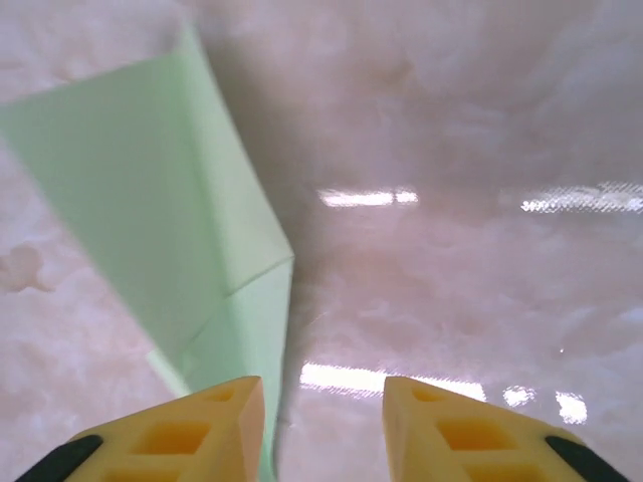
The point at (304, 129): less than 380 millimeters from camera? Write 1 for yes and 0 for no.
1
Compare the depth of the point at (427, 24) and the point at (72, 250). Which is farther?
point at (72, 250)
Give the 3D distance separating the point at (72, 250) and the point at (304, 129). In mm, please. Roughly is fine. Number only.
138
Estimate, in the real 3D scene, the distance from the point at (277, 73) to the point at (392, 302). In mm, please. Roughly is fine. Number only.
100
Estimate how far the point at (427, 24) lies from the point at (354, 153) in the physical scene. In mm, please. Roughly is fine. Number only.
50
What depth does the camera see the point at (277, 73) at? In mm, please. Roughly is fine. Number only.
153
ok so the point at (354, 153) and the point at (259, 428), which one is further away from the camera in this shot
point at (354, 153)
